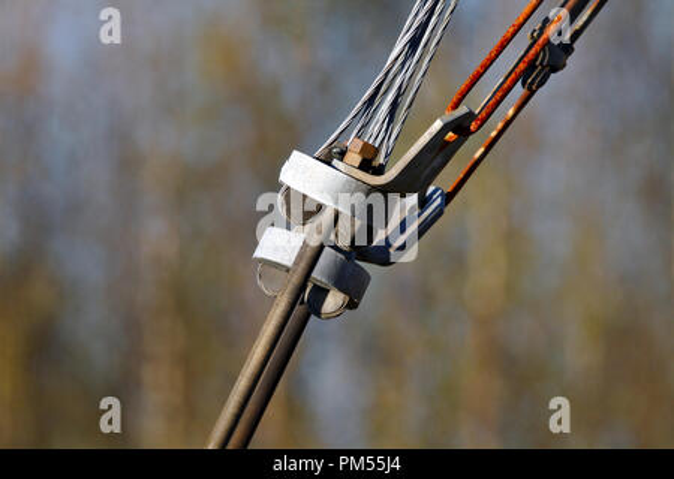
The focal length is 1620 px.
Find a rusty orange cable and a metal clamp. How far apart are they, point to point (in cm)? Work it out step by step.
Rusty orange cable: pixel (489, 144), depth ≈ 163.8 cm
Metal clamp: pixel (325, 276), depth ≈ 156.0 cm
Offset across the image ≈ 21.0 cm
Depth offset = 163.8 - 156.0 = 7.8 cm
Distance = √(offset across the image² + depth offset²) = √(21.0² + 7.8²) = 22.4 cm
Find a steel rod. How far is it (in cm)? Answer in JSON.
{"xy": [270, 334], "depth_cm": 151.8}
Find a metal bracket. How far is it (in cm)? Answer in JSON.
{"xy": [418, 157], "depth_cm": 156.0}
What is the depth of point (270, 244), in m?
1.591
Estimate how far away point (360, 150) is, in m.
1.603
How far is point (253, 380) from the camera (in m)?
1.517
